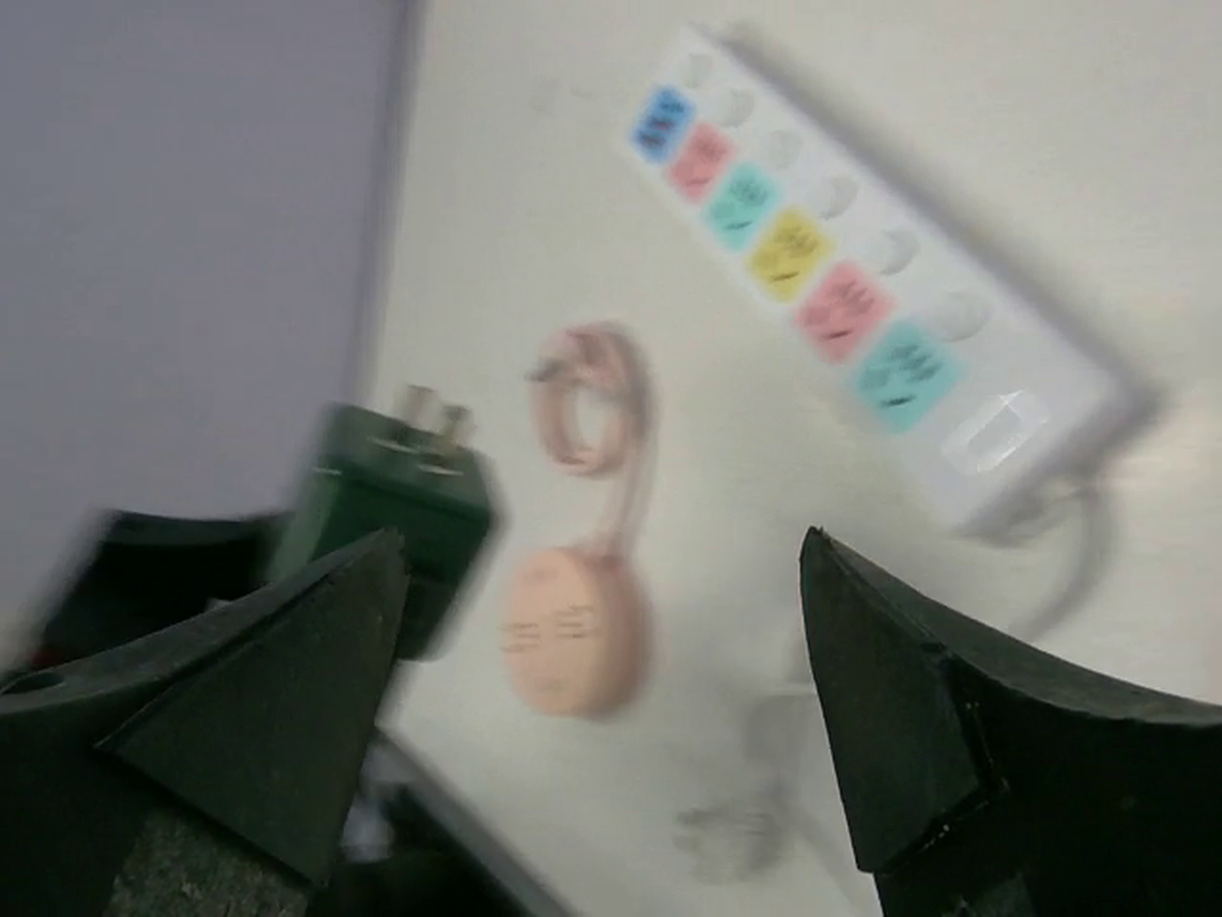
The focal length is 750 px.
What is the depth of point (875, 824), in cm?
10.1
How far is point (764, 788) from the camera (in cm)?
35.7
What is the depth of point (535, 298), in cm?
53.2
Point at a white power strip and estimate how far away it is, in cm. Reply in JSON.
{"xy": [990, 405], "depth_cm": 26.6}
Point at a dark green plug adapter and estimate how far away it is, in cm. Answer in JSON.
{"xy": [384, 472], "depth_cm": 20.9}
